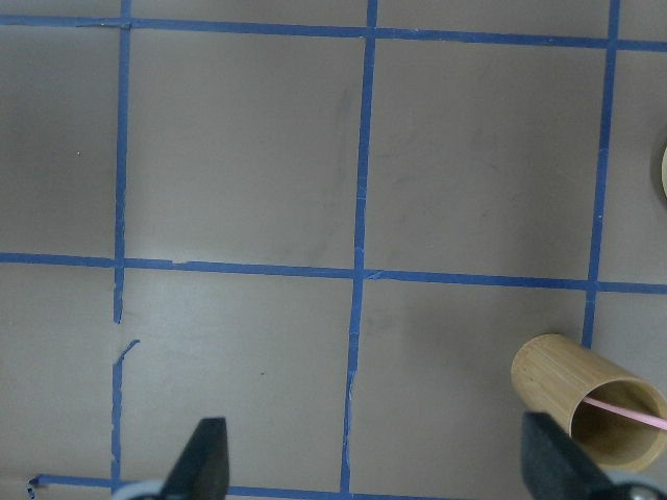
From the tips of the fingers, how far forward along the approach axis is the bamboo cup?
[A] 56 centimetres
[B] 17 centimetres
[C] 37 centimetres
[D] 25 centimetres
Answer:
D
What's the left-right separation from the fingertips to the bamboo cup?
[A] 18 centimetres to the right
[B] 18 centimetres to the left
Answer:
A
